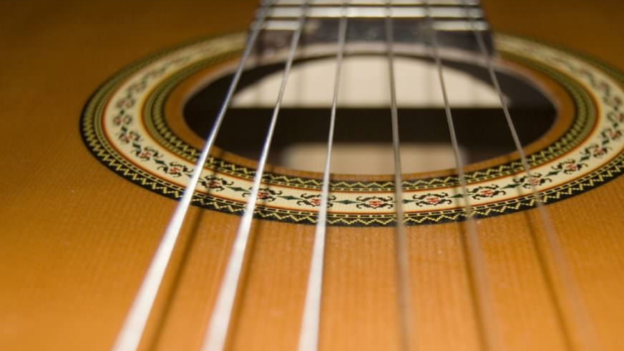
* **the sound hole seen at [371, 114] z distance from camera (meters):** 0.257
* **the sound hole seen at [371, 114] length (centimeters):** 8.6
